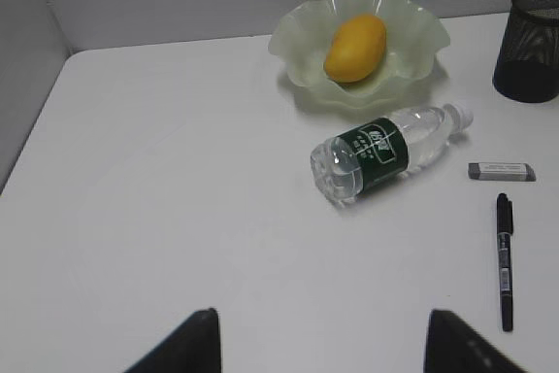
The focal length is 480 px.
real length of the bottle?
0.183 meters
How wide is the bottle, so I know how far to open the claw?
0.054 meters
What depth does the camera see the yellow mango at?
0.560 meters
